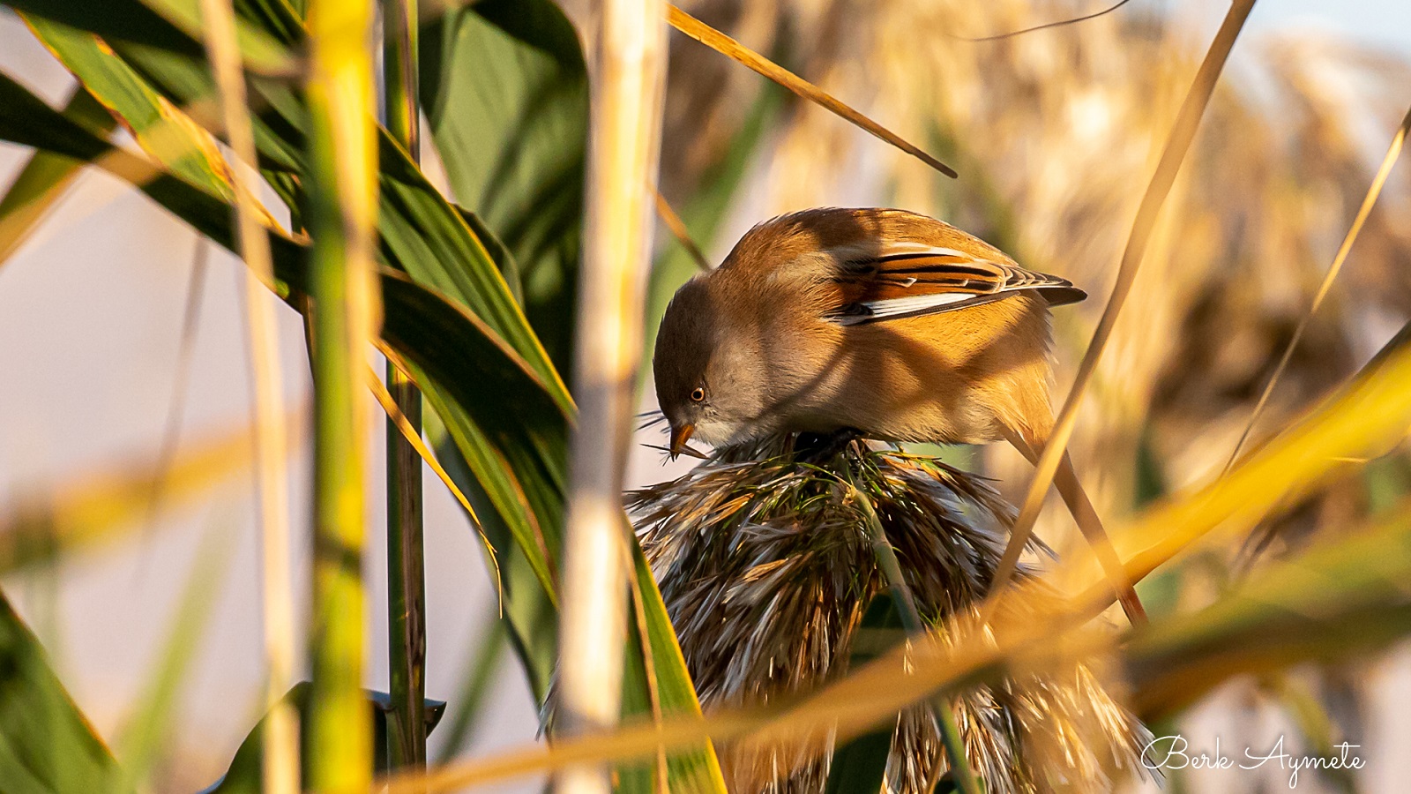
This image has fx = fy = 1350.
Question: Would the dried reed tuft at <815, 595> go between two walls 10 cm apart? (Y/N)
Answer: Y

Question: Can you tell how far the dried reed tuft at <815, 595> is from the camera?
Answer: roughly 30.0 cm

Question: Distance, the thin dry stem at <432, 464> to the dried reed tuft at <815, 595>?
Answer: roughly 9.3 cm

